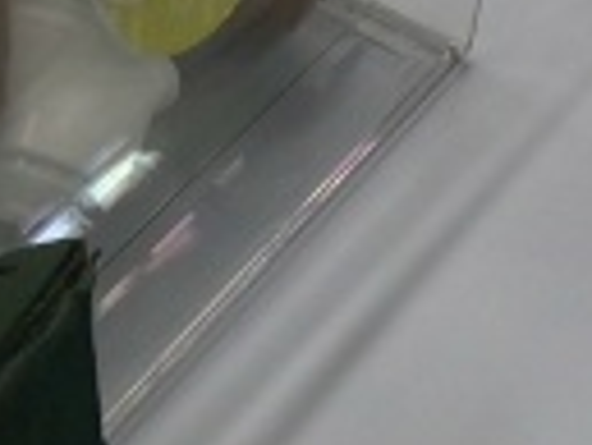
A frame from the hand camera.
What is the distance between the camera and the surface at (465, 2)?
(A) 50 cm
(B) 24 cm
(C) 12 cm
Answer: B
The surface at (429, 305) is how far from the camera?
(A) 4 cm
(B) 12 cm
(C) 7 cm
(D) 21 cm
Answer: D
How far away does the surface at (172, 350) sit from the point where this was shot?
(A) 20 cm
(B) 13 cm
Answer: A
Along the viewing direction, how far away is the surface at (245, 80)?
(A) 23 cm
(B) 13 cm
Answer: A
